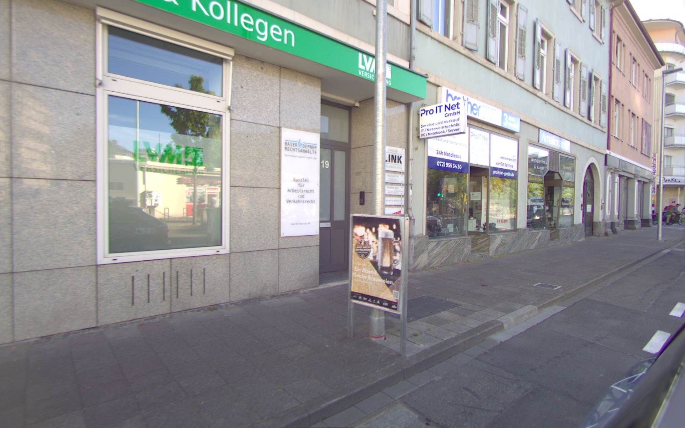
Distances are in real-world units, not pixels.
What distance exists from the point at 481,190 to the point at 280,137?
25.9ft

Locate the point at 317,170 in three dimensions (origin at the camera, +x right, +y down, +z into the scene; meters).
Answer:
(-0.37, -0.71, 6.56)

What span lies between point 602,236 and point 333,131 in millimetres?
14718

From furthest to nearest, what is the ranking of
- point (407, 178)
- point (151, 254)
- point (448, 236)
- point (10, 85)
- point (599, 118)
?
point (599, 118), point (448, 236), point (407, 178), point (151, 254), point (10, 85)

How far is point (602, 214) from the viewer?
16.6 m

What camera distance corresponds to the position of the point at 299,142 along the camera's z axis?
17.8 ft

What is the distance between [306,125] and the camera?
217 inches

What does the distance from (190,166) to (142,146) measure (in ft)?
1.89

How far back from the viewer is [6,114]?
328 centimetres

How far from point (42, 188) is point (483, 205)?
416 inches

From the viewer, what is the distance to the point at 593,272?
23.9 feet

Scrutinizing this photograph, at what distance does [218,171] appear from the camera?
4.64 metres

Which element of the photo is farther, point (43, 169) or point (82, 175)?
point (82, 175)

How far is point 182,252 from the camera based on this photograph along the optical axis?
435cm

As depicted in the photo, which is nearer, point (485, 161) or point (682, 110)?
point (485, 161)

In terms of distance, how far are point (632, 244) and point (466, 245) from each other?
821 centimetres

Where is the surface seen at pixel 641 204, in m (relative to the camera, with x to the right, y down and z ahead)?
(19.92, -0.32, 23.24)

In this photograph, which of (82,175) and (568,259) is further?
(568,259)

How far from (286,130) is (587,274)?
6.52m

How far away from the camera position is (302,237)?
18.0 ft

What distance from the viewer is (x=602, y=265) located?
8.15 m

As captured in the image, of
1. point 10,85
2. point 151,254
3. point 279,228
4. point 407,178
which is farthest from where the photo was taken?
point 407,178

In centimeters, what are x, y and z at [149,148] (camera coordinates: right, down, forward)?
(-218, -69, 411)
